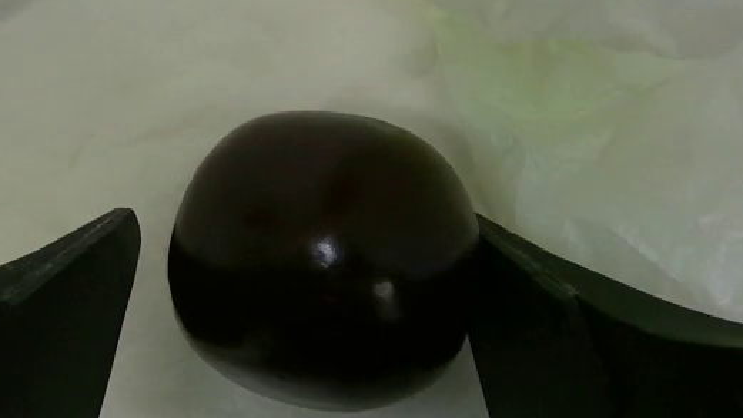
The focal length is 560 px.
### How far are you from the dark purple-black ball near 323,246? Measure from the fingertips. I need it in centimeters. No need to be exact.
4

